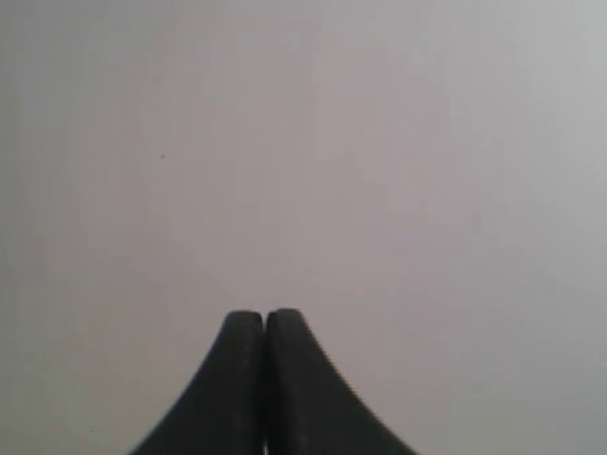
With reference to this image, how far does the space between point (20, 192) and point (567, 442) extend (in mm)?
711

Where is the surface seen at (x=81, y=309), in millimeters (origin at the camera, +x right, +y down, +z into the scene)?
(-269, 100, 793)

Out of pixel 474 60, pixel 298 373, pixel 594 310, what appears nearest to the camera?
pixel 298 373

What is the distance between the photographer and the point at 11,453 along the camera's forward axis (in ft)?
2.753

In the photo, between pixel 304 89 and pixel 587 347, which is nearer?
pixel 304 89

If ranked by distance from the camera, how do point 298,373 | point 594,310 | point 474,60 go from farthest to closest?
1. point 594,310
2. point 474,60
3. point 298,373

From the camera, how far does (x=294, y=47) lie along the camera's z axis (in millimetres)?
733

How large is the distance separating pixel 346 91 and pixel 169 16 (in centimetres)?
21.9

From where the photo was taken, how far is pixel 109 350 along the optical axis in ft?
2.651

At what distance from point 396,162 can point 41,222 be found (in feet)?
1.386

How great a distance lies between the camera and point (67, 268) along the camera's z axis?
77.9 cm

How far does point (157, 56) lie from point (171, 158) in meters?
0.119

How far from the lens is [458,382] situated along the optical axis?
81.3 cm

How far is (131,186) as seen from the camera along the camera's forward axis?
0.760m

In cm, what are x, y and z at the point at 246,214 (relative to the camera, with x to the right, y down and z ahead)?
(-6.6, -1.5, 76.9)

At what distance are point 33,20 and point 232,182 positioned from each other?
293mm

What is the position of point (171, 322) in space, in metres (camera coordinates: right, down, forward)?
(-0.160, 0.115, 0.795)

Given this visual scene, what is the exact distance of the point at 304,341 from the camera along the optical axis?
10.5 centimetres

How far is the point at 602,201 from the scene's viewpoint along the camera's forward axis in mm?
762

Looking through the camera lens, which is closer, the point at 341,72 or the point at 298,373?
the point at 298,373

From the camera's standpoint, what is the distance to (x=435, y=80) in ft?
2.415

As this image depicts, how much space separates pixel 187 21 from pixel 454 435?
0.582 meters

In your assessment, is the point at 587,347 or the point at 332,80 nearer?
the point at 332,80
